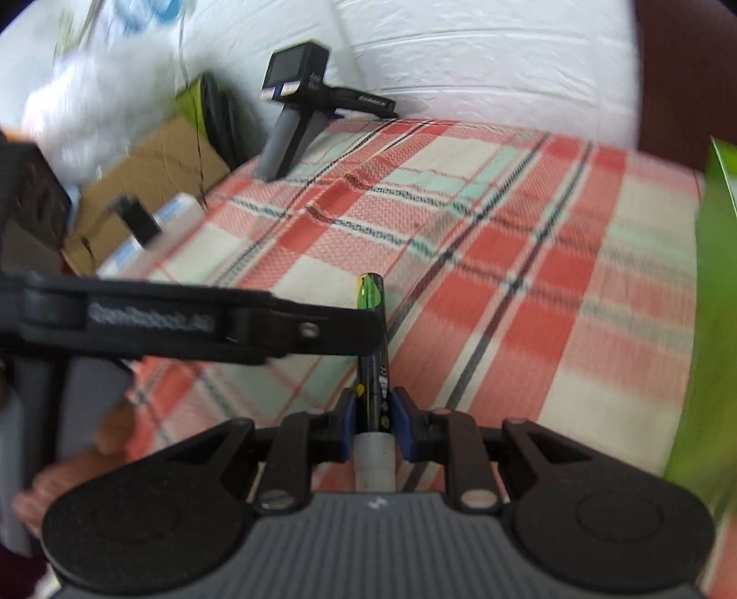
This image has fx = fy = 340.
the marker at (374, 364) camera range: 135 millimeters
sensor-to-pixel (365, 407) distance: 128 millimeters
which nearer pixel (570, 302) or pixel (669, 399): pixel (669, 399)
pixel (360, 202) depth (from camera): 279 millimeters
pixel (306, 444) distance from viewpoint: 78 millimeters
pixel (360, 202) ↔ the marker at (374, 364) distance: 186 millimeters
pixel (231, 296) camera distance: 75 millimeters
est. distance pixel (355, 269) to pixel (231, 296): 158 millimeters
